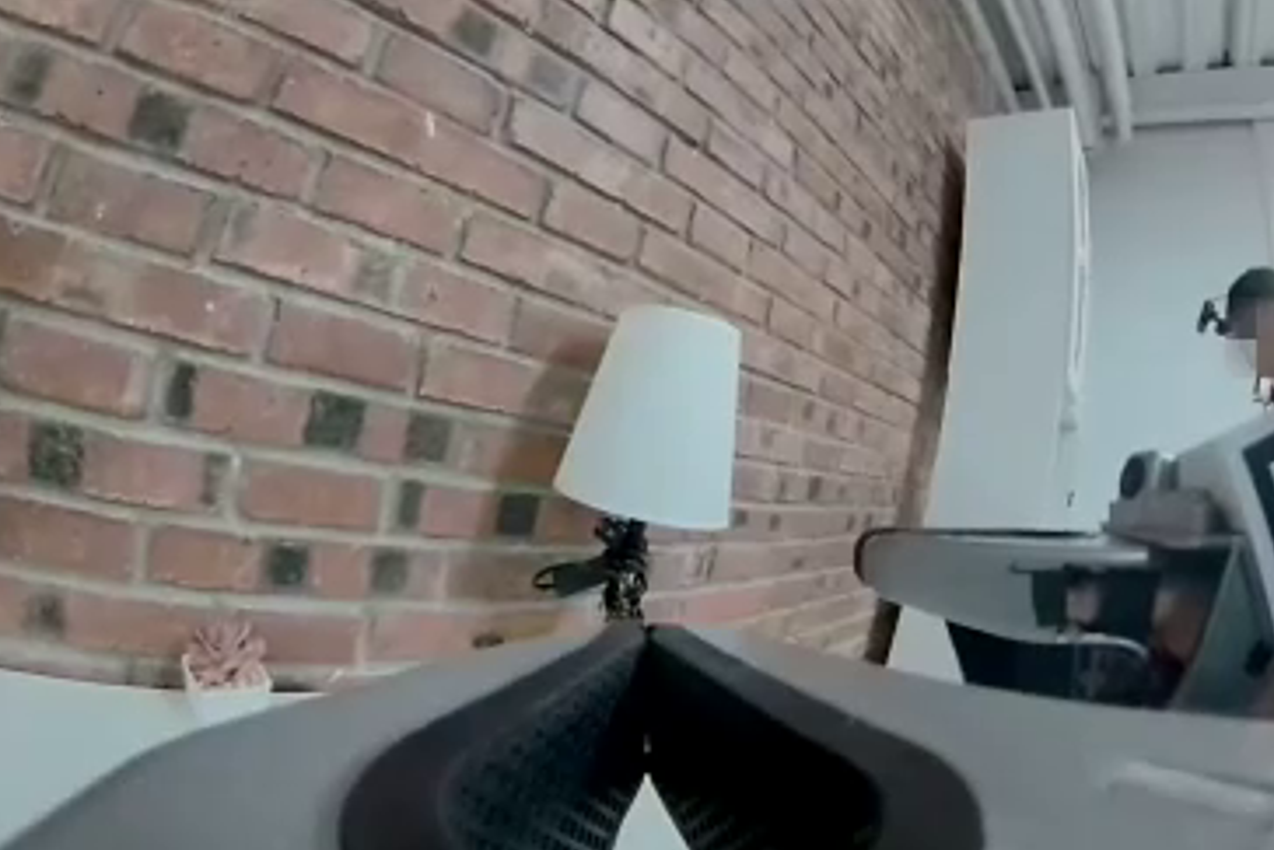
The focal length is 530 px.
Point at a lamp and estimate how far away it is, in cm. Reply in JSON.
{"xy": [656, 418], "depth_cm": 41.1}
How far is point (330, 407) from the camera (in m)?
0.367
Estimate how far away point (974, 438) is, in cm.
101.6
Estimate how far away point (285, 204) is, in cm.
33.2
